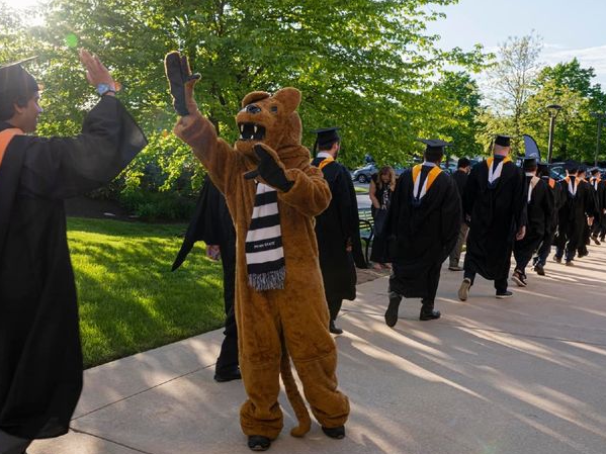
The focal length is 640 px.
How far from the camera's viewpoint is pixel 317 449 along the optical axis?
3.65 m

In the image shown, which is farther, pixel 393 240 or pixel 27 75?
pixel 393 240

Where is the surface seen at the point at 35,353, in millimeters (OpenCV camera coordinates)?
(-1210, 573, 2905)

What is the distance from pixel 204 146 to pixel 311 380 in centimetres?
146

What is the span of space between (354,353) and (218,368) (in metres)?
1.32

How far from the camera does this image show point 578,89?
205ft

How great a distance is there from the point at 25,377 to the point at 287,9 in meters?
10.3

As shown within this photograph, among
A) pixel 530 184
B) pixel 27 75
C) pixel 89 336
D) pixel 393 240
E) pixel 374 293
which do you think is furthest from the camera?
pixel 530 184

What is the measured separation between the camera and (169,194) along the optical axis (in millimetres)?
19637

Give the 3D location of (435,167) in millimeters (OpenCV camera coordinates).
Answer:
(1414, -636, 6884)

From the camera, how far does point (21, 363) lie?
2877 millimetres

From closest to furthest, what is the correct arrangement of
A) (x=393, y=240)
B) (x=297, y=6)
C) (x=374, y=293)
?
(x=393, y=240) < (x=374, y=293) < (x=297, y=6)

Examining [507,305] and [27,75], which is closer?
[27,75]

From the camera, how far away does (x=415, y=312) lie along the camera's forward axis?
724cm

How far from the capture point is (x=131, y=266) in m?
9.60

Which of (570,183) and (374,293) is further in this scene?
(570,183)

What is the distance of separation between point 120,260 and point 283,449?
710cm

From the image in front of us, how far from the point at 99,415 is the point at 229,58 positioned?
842 centimetres

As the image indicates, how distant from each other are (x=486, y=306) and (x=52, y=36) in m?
8.51

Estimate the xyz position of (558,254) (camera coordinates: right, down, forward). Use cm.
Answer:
(474, 51, 1194)

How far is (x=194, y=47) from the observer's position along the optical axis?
37.0 ft

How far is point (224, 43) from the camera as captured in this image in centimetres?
1072

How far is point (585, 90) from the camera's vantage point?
64235mm
